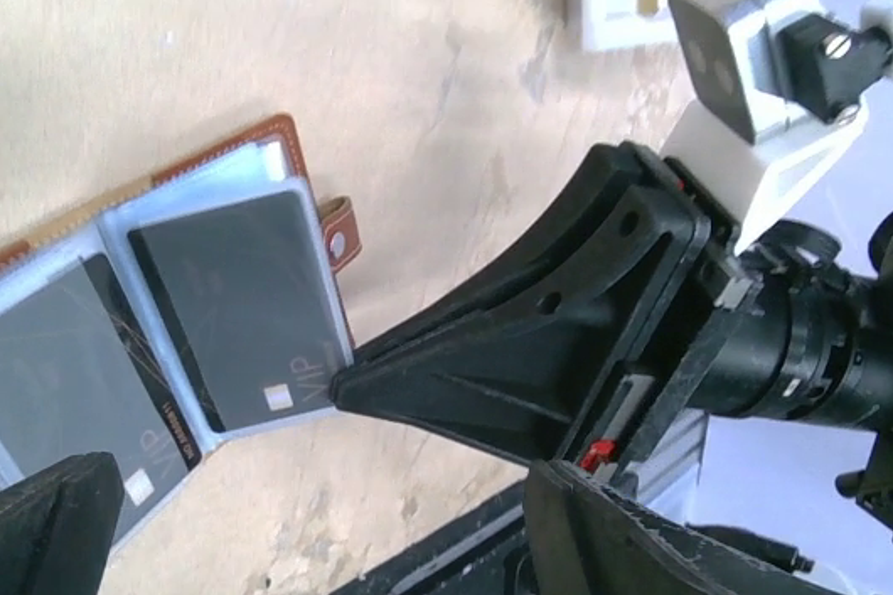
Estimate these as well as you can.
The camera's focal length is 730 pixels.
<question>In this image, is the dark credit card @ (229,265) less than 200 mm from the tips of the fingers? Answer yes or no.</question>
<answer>Yes</answer>
